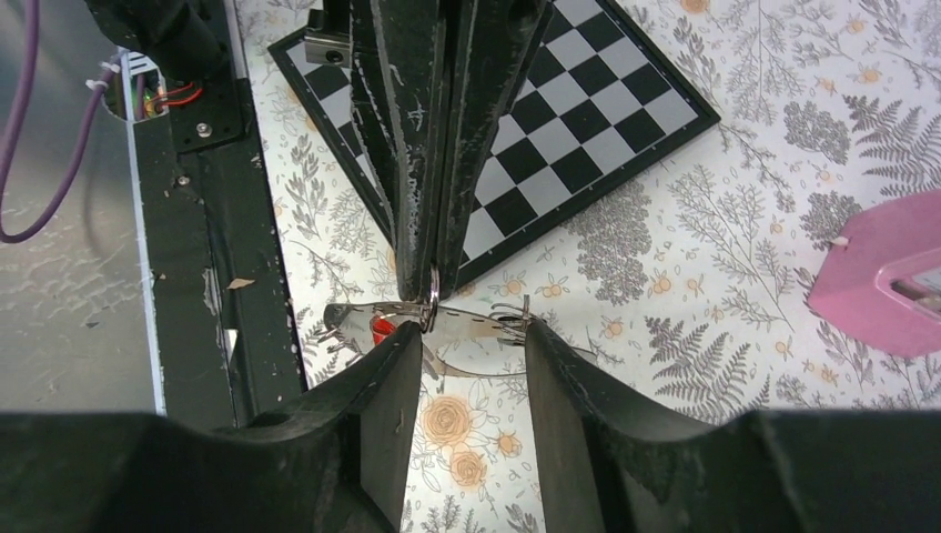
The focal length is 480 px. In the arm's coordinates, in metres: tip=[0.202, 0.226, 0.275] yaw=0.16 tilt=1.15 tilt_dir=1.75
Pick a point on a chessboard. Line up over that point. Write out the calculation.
Chessboard: at (609, 108)
Spot straight below the gripper: (490, 380)
Error right in the image ≈ 0.115 m
Error up in the image ≈ 0.244 m
Image right, in the arm's axes = (cos(yaw), sin(yaw)) = (cos(0.16), sin(0.16)) = (0.987, 0.159)
Image up, in the arm's axes = (-sin(yaw), cos(yaw)) = (-0.159, 0.987)
Move = error right × image right + error up × image up = 0.115 × (0.987, 0.159) + 0.244 × (-0.159, 0.987) = (0.075, 0.259) m
Goal = tip + move = (0.202, 0.226) + (0.075, 0.259) = (0.277, 0.485) m
Distance to move = √(0.075² + 0.259²) = 0.270 m
Lined up before moving (within 0.02 m)? 0.270 ≥ 0.02, so no
